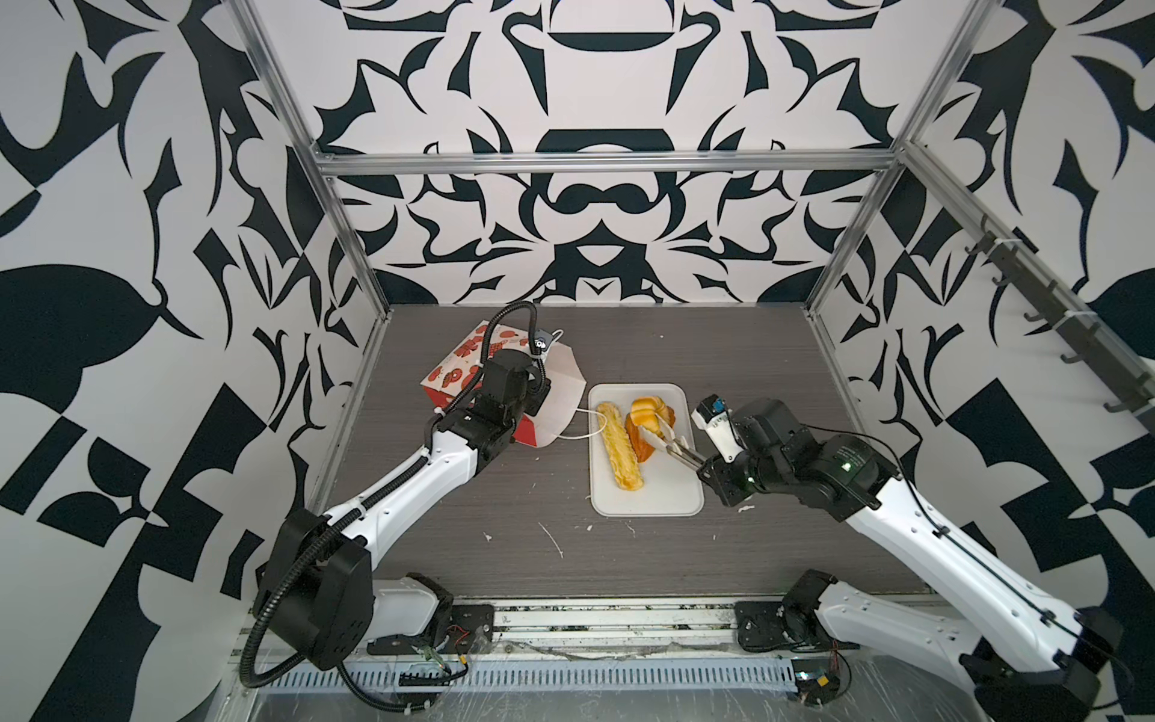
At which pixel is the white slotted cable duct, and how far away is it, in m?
(370, 677), 0.713 m
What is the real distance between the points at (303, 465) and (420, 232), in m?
0.577
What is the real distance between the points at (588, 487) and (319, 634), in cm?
55.0
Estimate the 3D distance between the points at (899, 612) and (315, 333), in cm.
110.8
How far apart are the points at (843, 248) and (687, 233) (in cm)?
38.1
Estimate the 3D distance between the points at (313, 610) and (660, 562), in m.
0.583
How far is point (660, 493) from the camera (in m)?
0.889
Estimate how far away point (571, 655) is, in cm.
73.0
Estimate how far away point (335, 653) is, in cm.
43.3
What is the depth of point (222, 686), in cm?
70.8
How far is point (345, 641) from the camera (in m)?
0.438
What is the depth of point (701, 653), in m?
0.733
